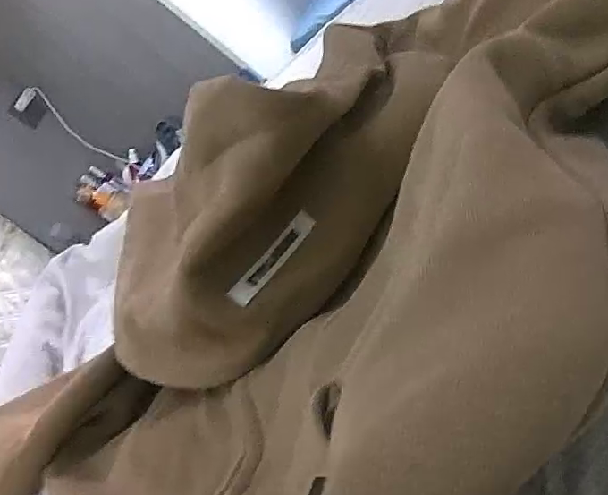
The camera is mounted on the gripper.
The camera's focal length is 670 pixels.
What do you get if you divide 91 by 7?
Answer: Thirteen
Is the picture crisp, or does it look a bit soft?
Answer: It looks rather soft, with fine details smeared.
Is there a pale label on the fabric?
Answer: Yes, there is a pale label with dark marking on the fabric.
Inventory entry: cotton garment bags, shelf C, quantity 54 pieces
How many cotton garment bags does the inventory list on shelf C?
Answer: The inventory lists 54 pieces.
Please give distance of the plugged charger at (30, 103) from the spot at pixel (373, 8). Roughly is fine.
Answer: It comes to 4 feet.
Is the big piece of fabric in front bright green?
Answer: No, the fabric in front is brown.
